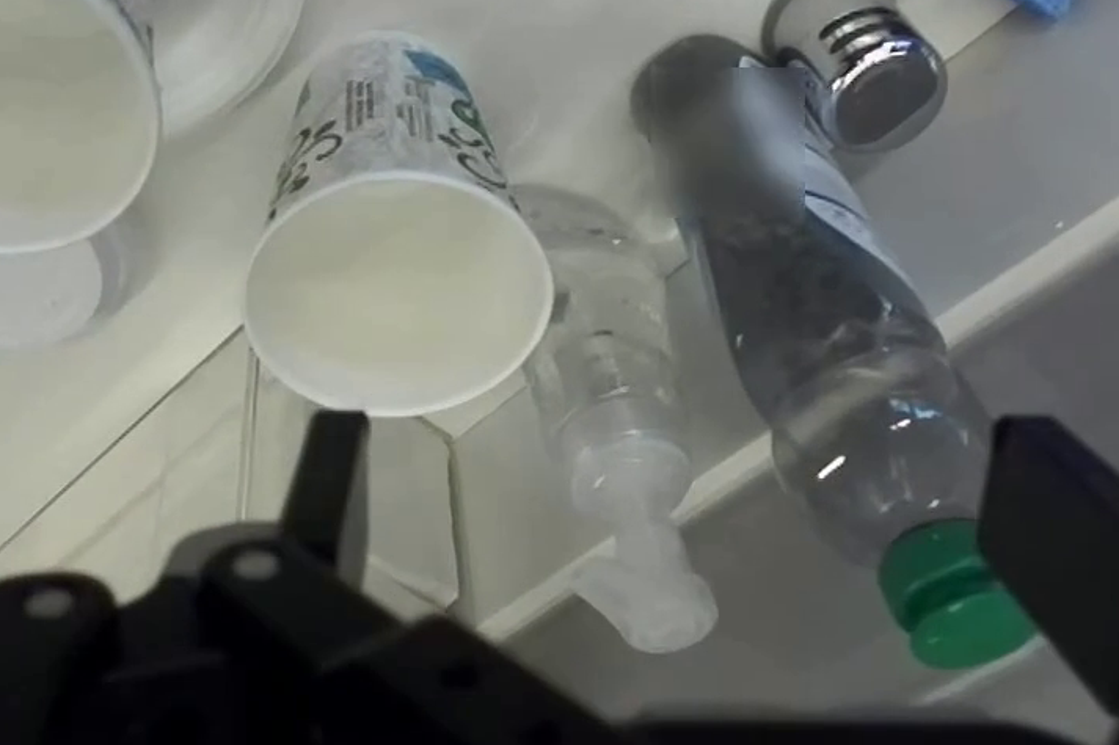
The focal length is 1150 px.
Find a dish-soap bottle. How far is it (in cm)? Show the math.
Pixel: (876, 419)
Edges: (752, 399), (921, 303)
Span in the image = sqrt((921 - 752)^2 + (399 - 303)^2) = 194 px
Real span ≈ 5.0 cm
Distance = focal length * real span / span in the image = 1150 * 5.0 / 194 = 29.6 cm
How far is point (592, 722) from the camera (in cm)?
8.7
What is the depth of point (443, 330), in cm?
36.0
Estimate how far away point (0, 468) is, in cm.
50.6
